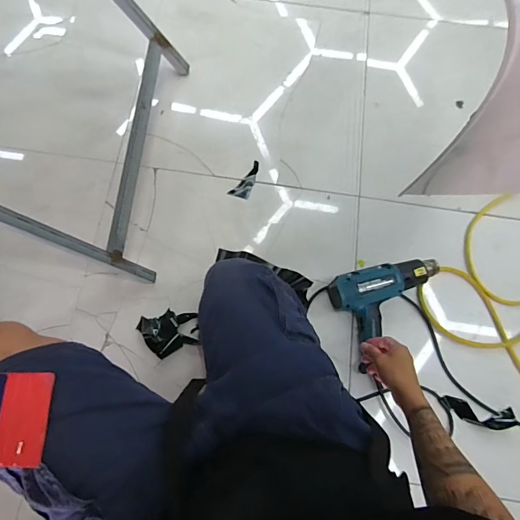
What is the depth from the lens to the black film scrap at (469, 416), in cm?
77.5
